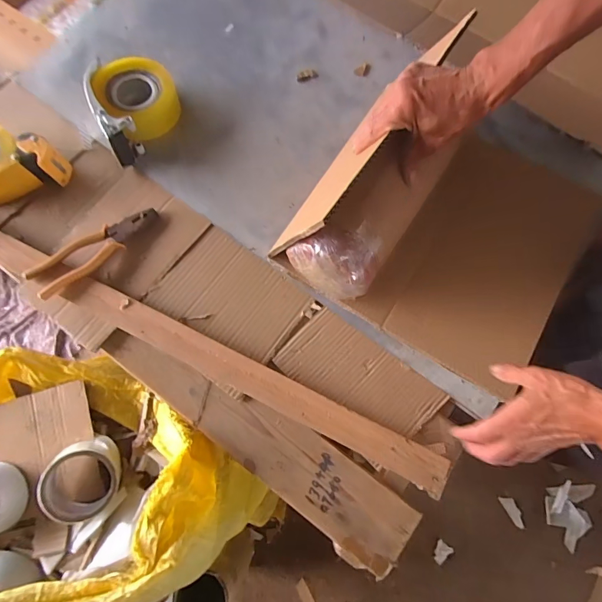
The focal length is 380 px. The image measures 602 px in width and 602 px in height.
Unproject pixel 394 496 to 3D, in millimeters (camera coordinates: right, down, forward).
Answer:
(121, 255, 495)

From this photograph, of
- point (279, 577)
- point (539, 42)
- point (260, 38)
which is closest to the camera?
point (539, 42)

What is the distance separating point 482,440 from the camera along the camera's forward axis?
448 mm

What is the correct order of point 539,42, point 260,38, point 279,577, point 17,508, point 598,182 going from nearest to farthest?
point 539,42 < point 17,508 < point 598,182 < point 260,38 < point 279,577

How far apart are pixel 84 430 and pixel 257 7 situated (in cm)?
79.4

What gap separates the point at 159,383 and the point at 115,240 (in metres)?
0.218

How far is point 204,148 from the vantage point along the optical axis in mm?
623

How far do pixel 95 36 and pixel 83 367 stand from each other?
617mm

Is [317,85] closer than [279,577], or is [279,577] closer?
[317,85]

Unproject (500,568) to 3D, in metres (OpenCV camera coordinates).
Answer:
(0.577, 0.773, 1.098)

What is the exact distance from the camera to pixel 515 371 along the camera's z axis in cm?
43.9

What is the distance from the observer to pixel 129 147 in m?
0.605

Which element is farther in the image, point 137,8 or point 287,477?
point 137,8

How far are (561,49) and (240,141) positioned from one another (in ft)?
1.440

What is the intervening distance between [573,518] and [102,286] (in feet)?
4.616

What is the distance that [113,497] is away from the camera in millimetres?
505

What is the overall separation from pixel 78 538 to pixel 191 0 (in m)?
0.913

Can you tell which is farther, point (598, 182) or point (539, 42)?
point (598, 182)

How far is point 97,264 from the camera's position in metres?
0.542

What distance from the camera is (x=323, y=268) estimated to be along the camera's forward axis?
461 millimetres

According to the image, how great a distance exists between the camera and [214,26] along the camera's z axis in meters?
0.703

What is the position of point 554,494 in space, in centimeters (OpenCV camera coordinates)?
(76.8, 58.6, 115.1)

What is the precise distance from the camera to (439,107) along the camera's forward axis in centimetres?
39.9
